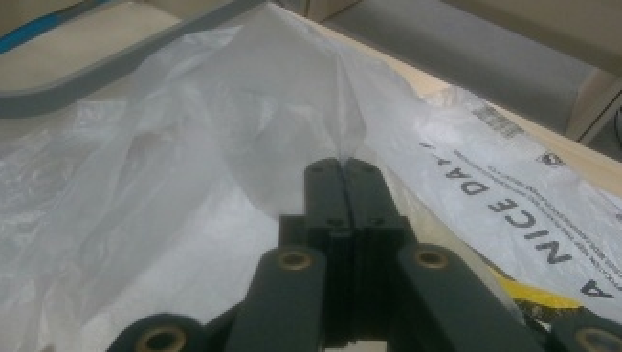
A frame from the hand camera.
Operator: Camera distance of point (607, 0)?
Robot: 1280 mm
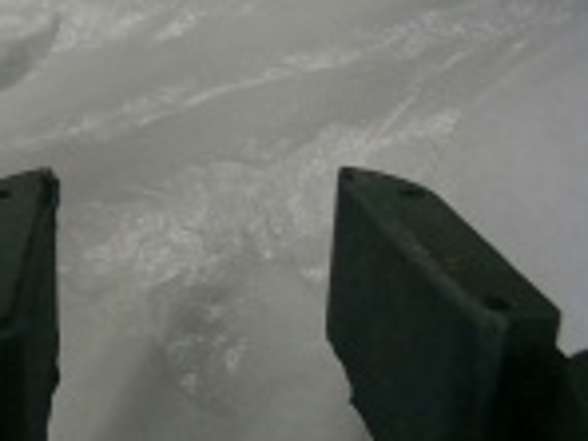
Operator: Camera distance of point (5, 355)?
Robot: 71 mm
